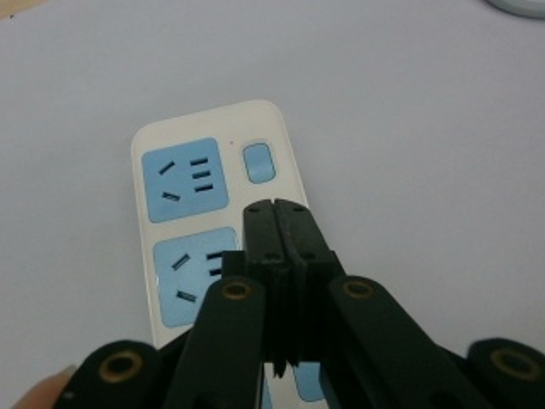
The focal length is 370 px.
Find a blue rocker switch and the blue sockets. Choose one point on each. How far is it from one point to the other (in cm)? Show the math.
Blue rocker switch: at (259, 161), depth: about 16.0 cm
Blue sockets: at (186, 179), depth: about 16.0 cm
Offset in the image plane: about 3.3 cm
Depth offset = 16.0 - 16.0 = 0.0 cm
Straight-line distance = sqrt(offset in the image plane^2 + depth offset^2) = sqrt(3.3^2 + 0.0^2) = 3.3 cm
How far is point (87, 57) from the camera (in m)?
0.225
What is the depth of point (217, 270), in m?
0.145
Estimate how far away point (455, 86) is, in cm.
19.8
